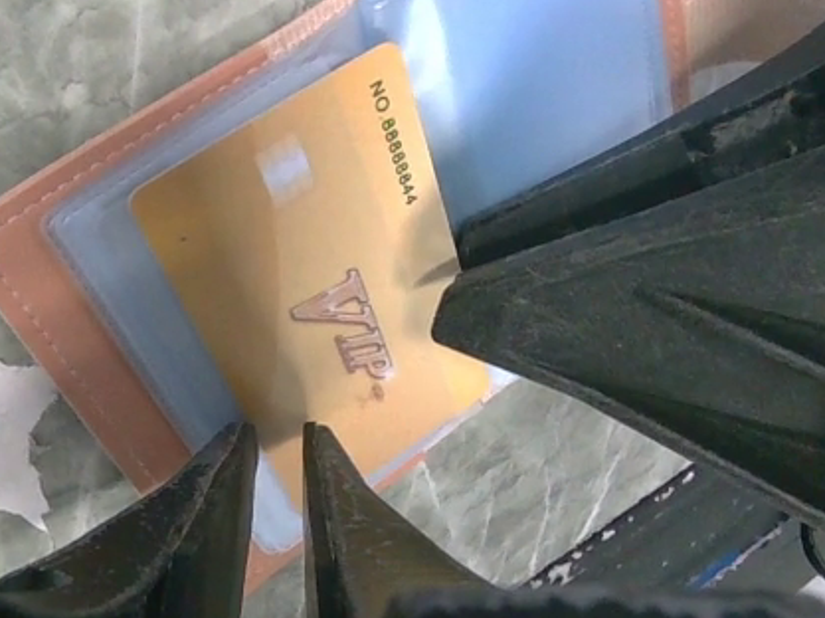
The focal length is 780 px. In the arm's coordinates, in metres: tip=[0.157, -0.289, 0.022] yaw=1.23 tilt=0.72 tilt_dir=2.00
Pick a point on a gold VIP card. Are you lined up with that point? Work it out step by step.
Gold VIP card: at (299, 238)
Spot straight below the gripper: (288, 427)
Gap right in the picture ≈ 0.001 m
Gap up in the picture ≈ 0.040 m
Picture right, in the arm's axes = (cos(yaw), sin(yaw)) = (cos(1.23), sin(1.23)) = (0.334, 0.942)
Picture up, in the arm's axes = (-sin(yaw), cos(yaw)) = (-0.942, 0.334)
Move = gap right * picture right + gap up * picture up = 0.001 * (0.334, 0.942) + 0.040 * (-0.942, 0.334) = (-0.037, 0.014) m
Target = tip + move = (0.157, -0.289) + (-0.037, 0.014) = (0.120, -0.275) m
Distance to move = sqrt((-0.037)^2 + 0.014^2) = 0.040 m
Lined up (within 0.02 m)? 0.040 >= 0.02, so no
